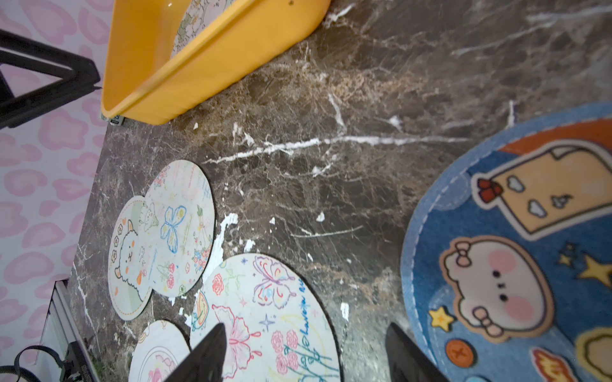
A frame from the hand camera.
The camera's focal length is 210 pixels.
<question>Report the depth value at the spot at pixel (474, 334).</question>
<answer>about 4.7 inches</answer>
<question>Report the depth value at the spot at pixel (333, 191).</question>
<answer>about 7.0 inches</answer>
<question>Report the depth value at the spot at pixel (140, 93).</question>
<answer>about 9.3 inches</answer>
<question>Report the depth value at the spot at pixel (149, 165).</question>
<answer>about 14.2 inches</answer>
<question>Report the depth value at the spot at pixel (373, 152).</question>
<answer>about 6.5 inches</answer>
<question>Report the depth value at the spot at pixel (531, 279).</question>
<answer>about 4.4 inches</answer>
